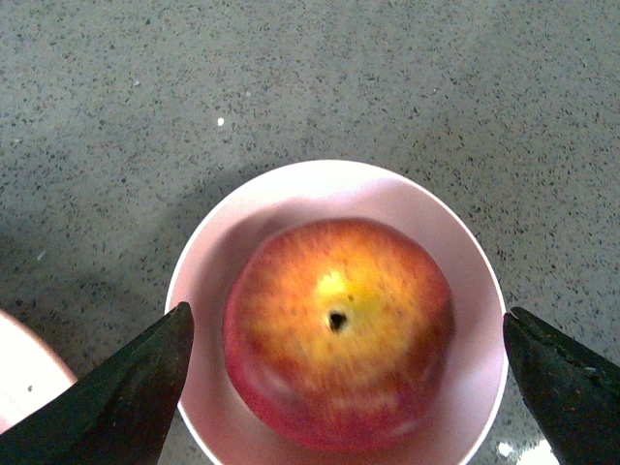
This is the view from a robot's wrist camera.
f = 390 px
Teleop here, how wide is the apple near (339, 333) so I can set the jaws? Tell me briefly.
Answer: Just about 6.5 cm.
Which one is more distant from the lens: the bowl near (292, 196) or the apple near (339, 333)? Tell me briefly.
Answer: The bowl.
depth of the plate near (35, 377)
Tell me briefly.
Answer: 13.7 cm.
